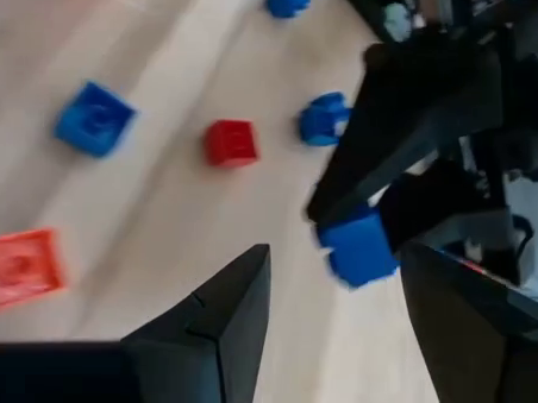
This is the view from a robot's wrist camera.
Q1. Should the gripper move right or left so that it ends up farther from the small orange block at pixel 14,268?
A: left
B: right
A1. B

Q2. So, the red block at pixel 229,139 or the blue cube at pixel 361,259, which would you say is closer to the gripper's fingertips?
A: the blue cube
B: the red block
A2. A

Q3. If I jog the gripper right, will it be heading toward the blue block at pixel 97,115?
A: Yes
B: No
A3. B

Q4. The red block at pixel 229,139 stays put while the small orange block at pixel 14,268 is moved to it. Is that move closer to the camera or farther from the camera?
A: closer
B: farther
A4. B

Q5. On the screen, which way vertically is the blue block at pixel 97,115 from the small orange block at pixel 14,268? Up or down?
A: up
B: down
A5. A

